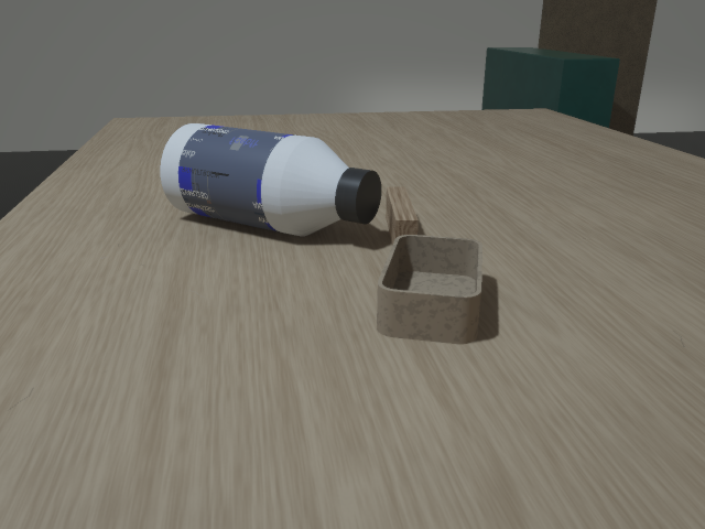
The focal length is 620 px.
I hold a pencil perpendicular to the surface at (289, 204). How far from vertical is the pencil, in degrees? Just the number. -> 84
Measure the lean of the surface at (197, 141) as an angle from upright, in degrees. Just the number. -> 53
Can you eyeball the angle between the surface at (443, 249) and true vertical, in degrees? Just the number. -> 0
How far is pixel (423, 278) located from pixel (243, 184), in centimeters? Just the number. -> 12
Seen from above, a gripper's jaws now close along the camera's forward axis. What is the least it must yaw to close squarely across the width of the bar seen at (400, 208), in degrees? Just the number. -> 89
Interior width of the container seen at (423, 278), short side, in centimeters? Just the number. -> 4
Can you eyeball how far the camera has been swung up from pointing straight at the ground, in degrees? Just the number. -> 68
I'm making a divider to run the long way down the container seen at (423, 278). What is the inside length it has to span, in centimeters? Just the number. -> 7
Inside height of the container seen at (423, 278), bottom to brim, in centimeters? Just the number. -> 2
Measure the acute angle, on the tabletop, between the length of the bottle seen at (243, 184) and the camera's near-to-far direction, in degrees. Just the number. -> 60
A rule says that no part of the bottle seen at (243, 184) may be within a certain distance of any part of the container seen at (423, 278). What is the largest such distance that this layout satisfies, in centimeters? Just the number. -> 4
